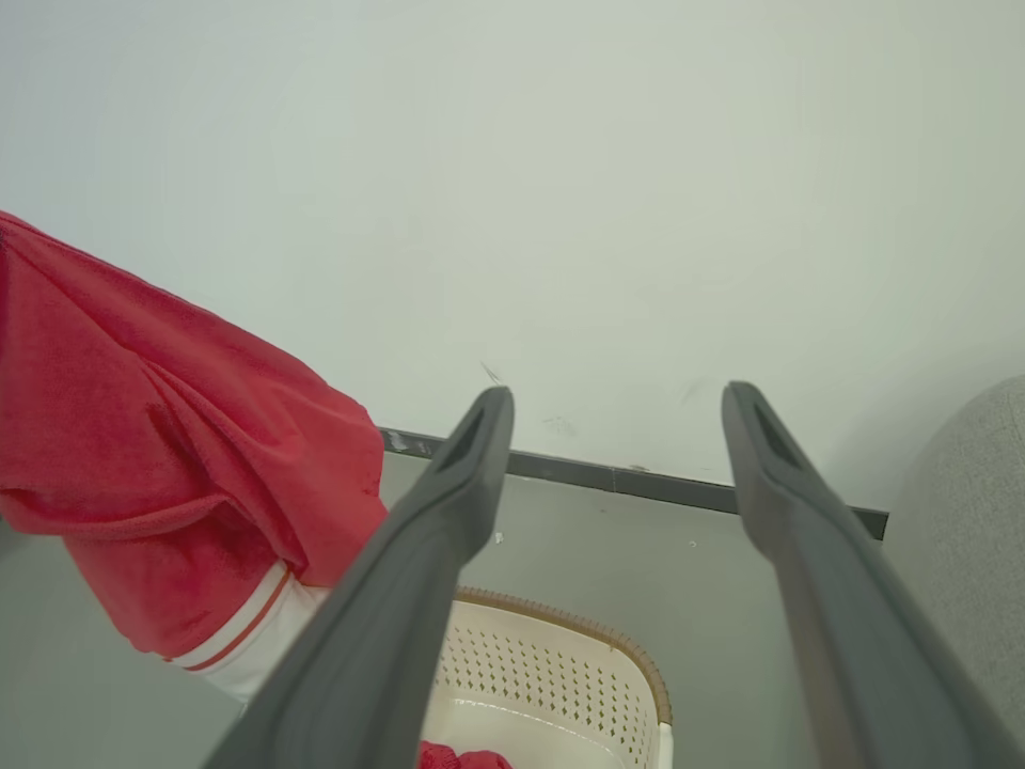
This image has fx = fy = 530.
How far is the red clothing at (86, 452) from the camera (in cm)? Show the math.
True span ≈ 11.3 cm
Endpoints: (28, 532), (194, 306)
Span in pixels = √((194 - 28)² + (532 - 306)²) = 280 px
Depth = focal length × true span / span in pixels = 530 × 11.3 / 280 = 21.4 cm
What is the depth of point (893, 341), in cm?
48.8
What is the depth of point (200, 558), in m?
0.246
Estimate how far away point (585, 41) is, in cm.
42.7
